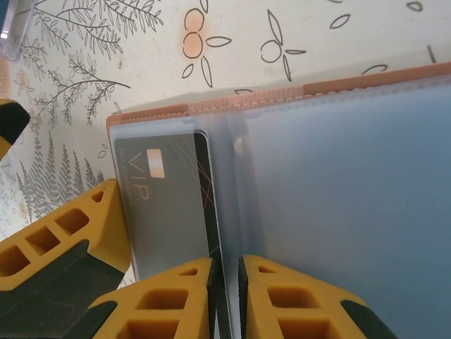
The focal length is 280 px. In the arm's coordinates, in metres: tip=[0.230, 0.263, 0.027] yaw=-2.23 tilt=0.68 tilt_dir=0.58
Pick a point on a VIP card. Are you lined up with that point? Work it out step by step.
VIP card: pixel (165, 205)
Going straight down, the gripper lands at: (227, 270)
Error right in the picture ≈ -0.026 m
Error up in the picture ≈ 0.018 m
Picture right, in the arm's axes = (cos(yaw), sin(yaw)) = (cos(-2.23), sin(-2.23)) = (-0.612, -0.790)
Picture up, in the arm's axes = (-sin(yaw), cos(yaw)) = (0.790, -0.612)
Move = error right * picture right + error up * picture up = -0.026 * (-0.612, -0.790) + 0.018 * (0.790, -0.612) = (0.030, 0.010) m
Goal = tip + move = (0.230, 0.263) + (0.030, 0.010) = (0.260, 0.273) m
Distance to move = sqrt(0.030^2 + 0.010^2) = 0.032 m
Lined up (within 0.02 m)? 0.032 >= 0.02, so no
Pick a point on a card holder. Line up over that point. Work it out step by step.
Card holder: pixel (338, 183)
Going straight down, the gripper lands at: (227, 270)
Error right in the picture ≈ 0.031 m
Error up in the picture ≈ 0.034 m
Picture right, in the arm's axes = (cos(yaw), sin(yaw)) = (cos(-2.23), sin(-2.23)) = (-0.612, -0.790)
Picture up, in the arm's axes = (-sin(yaw), cos(yaw)) = (0.790, -0.612)
Move = error right * picture right + error up * picture up = 0.031 * (-0.612, -0.790) + 0.034 * (0.790, -0.612) = (0.008, -0.045) m
Goal = tip + move = (0.230, 0.263) + (0.008, -0.045) = (0.238, 0.218) m
Distance to move = sqrt(0.008^2 + (-0.045)^2) = 0.046 m
Lined up before moving (within 0.02 m)? 0.046 >= 0.02, so no
